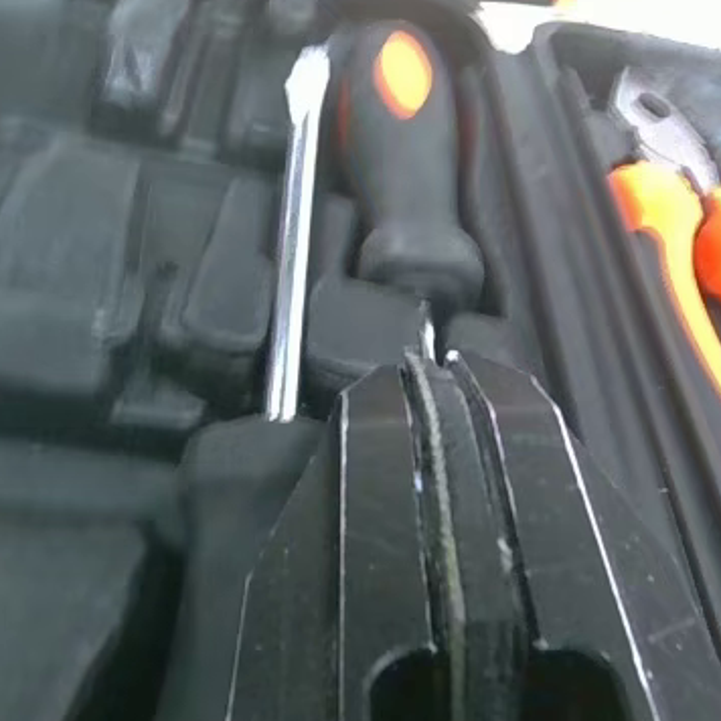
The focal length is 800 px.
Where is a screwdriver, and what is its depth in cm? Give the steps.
Location: (397, 130)
Edge pixels: (350, 180), (456, 162)
Apparent size = √((456 - 350)² + (180 - 162)²) = 108 px
Real size ≈ 2.3 cm
Depth = focal length × real size / apparent size = 800 × 2.3 / 108 = 17.0 cm
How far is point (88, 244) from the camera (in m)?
0.129
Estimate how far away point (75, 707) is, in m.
0.083
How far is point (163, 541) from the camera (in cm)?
9.8
